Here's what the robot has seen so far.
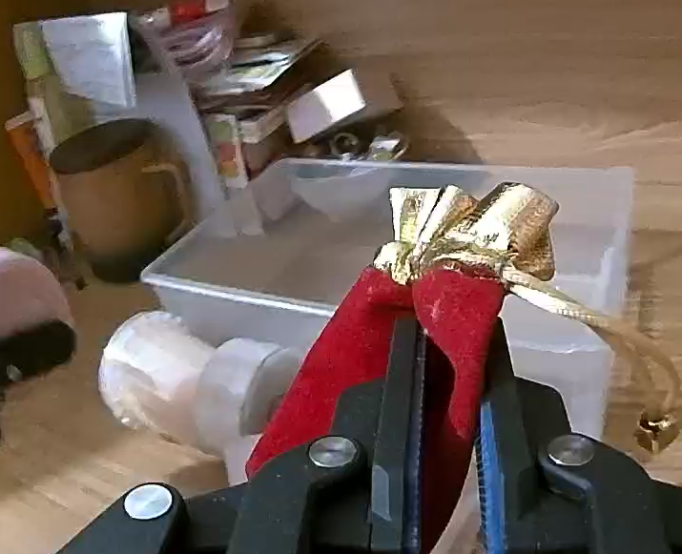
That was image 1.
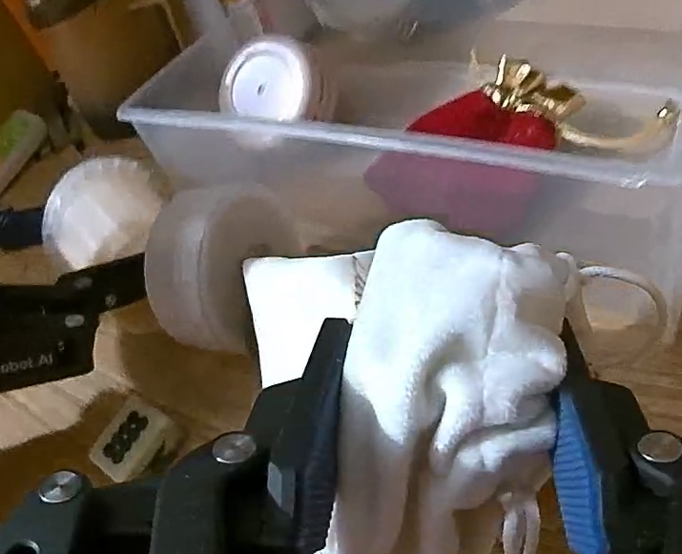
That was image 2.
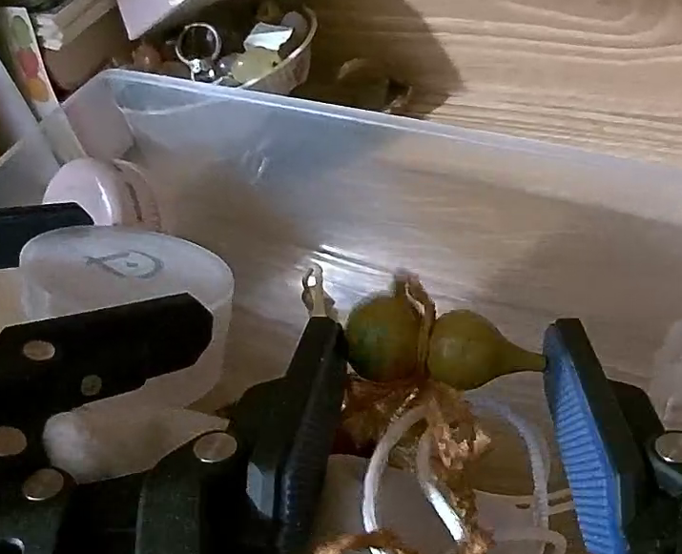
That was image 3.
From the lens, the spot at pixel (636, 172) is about 5.2 inches away.
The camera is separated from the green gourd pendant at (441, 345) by 4.6 inches.
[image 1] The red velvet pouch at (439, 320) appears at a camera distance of 4.2 inches.
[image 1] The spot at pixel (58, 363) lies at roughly 8.6 inches from the camera.
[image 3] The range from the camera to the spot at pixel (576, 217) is 6.1 inches.
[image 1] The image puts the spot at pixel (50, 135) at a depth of 18.3 inches.
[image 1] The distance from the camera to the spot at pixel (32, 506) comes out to 11.4 inches.
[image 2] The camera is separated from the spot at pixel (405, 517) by 3.9 inches.
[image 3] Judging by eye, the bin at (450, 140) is 6.1 inches from the camera.
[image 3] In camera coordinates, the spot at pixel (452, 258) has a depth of 8.3 inches.
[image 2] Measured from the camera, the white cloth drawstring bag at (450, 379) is 3.9 inches away.
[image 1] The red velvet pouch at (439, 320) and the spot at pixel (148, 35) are 14.6 inches apart.
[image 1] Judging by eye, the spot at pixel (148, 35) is 15.3 inches from the camera.
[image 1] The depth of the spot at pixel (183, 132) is 18.0 inches.
